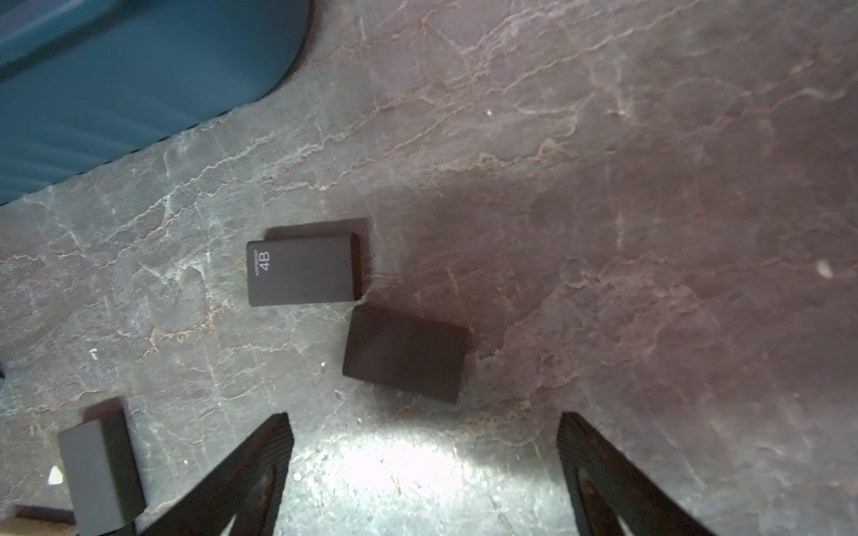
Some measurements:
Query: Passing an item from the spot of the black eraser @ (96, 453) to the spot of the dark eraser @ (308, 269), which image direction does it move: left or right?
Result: Right.
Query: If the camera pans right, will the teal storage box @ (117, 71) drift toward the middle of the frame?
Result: No.
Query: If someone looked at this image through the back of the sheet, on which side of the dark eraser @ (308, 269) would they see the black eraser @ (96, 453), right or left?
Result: Right.
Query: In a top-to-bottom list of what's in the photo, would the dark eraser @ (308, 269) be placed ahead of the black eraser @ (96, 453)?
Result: Yes.
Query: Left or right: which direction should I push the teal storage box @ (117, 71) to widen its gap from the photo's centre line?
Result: Left.
